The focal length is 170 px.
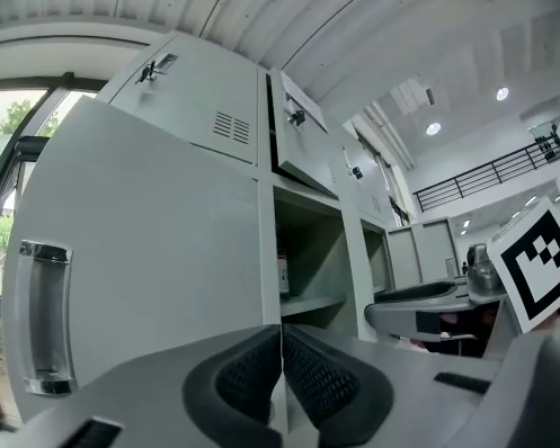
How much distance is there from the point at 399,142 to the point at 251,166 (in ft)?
22.29

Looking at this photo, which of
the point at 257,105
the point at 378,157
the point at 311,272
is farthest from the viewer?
the point at 378,157

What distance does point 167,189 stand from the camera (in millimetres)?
155

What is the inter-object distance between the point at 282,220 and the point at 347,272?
230 mm

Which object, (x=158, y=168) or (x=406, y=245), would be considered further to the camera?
(x=406, y=245)

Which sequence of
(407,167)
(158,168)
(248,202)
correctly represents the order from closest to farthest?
(158,168) < (248,202) < (407,167)

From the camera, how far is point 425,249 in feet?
1.69

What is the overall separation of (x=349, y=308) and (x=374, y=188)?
0.53 m

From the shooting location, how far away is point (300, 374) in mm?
76

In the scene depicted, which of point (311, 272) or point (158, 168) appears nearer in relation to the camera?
point (158, 168)

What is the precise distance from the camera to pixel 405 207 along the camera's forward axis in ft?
16.72

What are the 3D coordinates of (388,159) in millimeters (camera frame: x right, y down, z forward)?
(3853, -2394, 5416)

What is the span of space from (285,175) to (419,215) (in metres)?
7.45

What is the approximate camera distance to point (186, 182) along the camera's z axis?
17.6cm

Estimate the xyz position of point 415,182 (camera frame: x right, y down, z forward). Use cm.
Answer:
(534.0, -174.1, 572.4)

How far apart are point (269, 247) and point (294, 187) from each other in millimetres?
144

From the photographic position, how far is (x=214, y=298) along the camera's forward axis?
0.17 m

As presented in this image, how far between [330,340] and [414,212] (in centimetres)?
670.7

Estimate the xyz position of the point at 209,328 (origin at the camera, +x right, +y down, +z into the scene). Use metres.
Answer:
(-0.073, 0.106, 0.148)

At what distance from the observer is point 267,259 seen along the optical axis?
24.6cm

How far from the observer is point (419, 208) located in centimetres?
555.5

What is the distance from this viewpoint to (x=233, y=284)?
191 mm
